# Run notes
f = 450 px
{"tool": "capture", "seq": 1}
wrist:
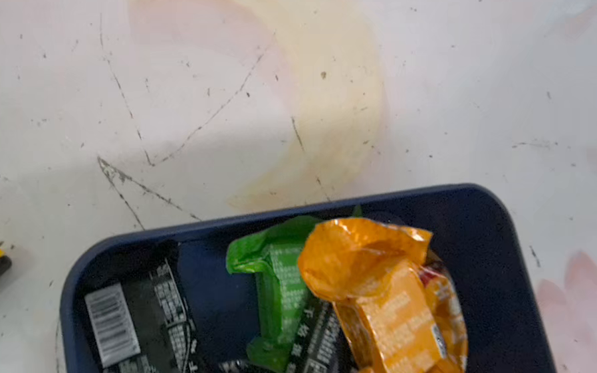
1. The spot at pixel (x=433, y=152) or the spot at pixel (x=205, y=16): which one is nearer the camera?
The spot at pixel (x=205, y=16).
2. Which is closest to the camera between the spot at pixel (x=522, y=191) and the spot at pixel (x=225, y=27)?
The spot at pixel (x=225, y=27).
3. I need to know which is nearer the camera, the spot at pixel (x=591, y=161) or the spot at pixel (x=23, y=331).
The spot at pixel (x=23, y=331).
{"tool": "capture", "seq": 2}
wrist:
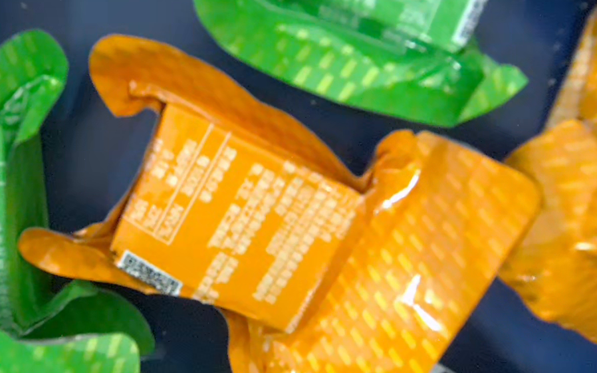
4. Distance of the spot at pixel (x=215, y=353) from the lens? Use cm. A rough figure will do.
11 cm.
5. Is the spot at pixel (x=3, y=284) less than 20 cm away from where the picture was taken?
Yes.
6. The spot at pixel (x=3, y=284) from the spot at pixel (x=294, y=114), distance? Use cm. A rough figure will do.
7 cm.
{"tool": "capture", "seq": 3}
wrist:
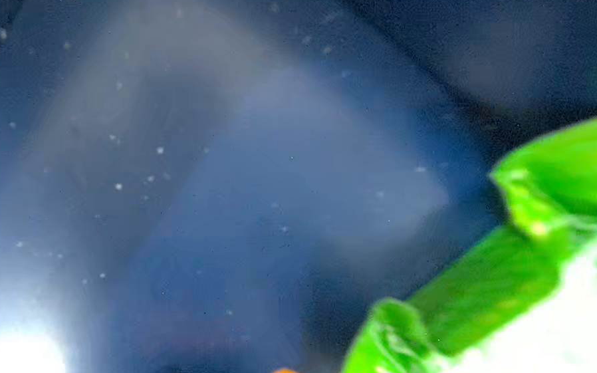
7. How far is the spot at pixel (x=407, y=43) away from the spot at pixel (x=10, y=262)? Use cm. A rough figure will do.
9 cm.
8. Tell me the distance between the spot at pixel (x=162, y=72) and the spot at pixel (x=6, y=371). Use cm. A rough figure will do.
7 cm.
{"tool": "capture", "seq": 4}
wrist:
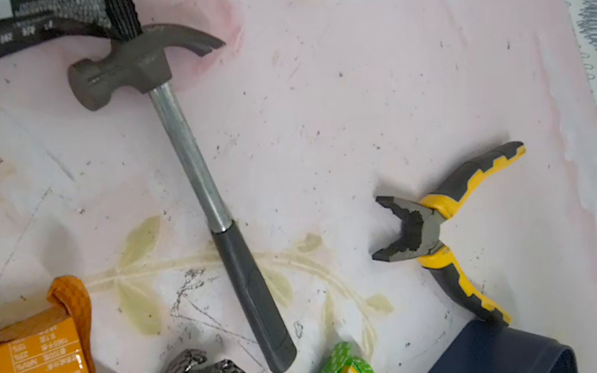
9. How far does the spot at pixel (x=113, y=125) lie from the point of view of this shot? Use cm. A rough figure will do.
17 cm.
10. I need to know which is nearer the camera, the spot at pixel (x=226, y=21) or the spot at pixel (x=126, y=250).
The spot at pixel (x=126, y=250).
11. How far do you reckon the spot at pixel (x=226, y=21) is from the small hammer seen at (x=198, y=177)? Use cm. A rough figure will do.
7 cm.
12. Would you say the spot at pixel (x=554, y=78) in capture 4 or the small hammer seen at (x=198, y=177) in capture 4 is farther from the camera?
The spot at pixel (x=554, y=78) in capture 4.
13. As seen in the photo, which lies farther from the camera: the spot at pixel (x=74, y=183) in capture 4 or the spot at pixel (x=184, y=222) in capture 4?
The spot at pixel (x=184, y=222) in capture 4.
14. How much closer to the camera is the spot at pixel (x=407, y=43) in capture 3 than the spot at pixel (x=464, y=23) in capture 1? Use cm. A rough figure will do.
23 cm.
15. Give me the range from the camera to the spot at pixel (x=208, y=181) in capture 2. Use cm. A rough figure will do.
8 cm.
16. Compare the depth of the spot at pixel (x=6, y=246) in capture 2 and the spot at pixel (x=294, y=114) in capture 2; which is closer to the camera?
The spot at pixel (x=6, y=246) in capture 2.
